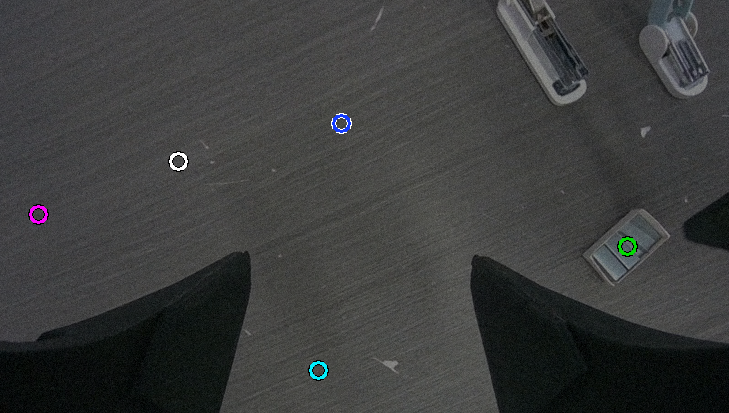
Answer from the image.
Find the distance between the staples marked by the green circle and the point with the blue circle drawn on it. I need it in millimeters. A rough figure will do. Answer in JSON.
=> {"result_mm": 249}
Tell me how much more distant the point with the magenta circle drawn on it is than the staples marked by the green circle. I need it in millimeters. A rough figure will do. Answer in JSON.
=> {"result_mm": 53}
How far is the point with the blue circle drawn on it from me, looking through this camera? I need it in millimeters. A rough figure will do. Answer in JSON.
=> {"result_mm": 340}
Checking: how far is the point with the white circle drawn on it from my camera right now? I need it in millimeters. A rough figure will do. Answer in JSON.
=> {"result_mm": 349}
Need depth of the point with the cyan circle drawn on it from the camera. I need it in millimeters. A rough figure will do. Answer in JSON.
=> {"result_mm": 322}
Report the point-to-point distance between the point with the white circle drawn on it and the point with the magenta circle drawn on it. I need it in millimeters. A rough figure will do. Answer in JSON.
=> {"result_mm": 140}
